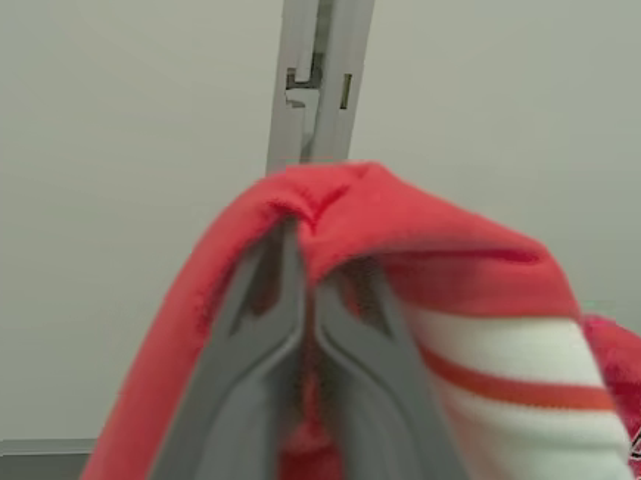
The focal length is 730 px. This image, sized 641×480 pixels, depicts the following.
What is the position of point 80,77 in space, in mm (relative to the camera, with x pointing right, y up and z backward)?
(-223, 152, -650)

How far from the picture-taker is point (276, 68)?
0.688 metres

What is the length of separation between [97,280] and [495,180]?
1.445 ft

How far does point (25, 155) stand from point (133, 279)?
167 millimetres

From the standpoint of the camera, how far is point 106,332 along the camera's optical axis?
2.504 ft

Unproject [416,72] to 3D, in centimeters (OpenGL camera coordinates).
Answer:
(9.6, 17.0, -72.1)

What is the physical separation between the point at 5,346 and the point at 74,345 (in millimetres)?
71

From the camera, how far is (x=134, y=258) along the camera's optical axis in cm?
73.6

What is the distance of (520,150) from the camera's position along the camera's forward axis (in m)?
0.785

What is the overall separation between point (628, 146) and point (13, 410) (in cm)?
74.4

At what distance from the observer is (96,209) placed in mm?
705

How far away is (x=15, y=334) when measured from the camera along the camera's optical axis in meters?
0.740

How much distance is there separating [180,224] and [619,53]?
0.494 m

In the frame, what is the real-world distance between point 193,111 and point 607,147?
459 millimetres

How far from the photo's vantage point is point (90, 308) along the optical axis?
0.749 meters

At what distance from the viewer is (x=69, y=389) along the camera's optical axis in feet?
2.566

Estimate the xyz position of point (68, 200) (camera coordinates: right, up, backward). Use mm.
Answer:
(-249, 40, -695)

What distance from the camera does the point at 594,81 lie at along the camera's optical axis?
770 mm
